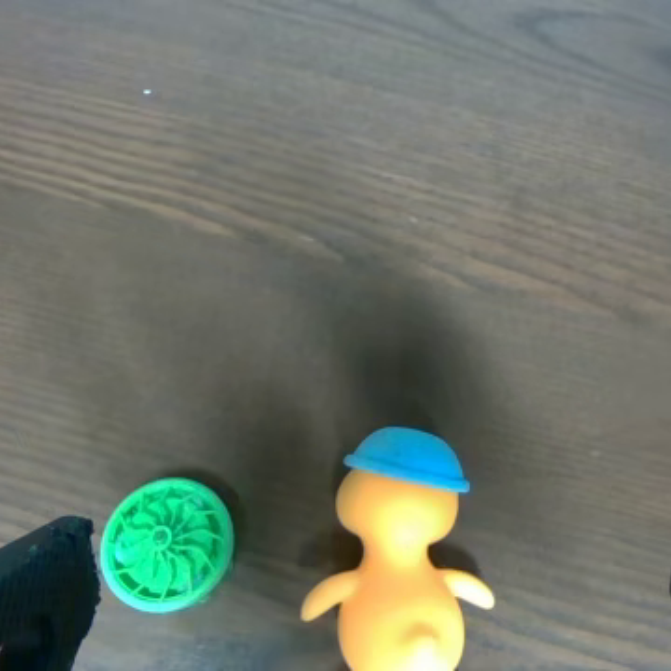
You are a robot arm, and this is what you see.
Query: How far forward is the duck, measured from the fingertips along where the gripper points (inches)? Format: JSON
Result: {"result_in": 3.6}
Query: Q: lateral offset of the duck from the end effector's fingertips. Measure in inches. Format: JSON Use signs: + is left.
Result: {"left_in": -0.3}
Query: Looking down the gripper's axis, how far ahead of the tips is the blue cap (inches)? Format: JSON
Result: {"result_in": 5.2}
